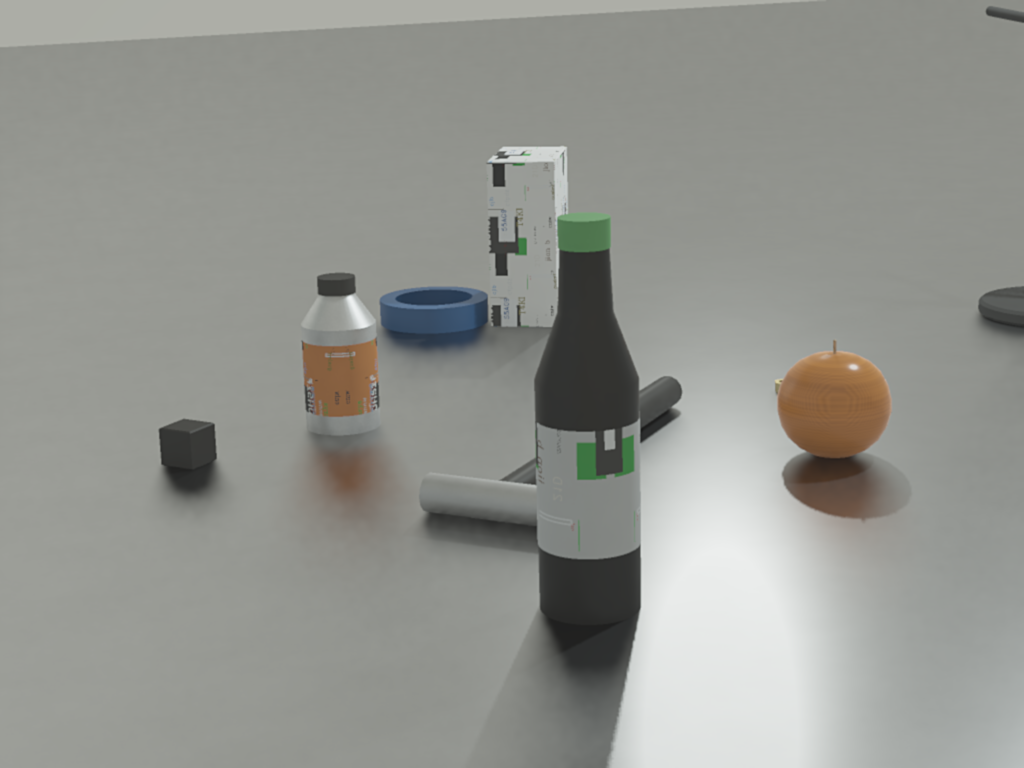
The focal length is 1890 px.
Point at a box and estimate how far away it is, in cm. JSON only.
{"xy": [525, 233], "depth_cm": 180.3}
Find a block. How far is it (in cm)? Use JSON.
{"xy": [187, 444], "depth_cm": 139.5}
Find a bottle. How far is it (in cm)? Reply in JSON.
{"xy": [340, 360], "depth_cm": 146.4}
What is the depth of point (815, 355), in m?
1.379
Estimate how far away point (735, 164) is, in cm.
285.0
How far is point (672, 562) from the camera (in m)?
1.181
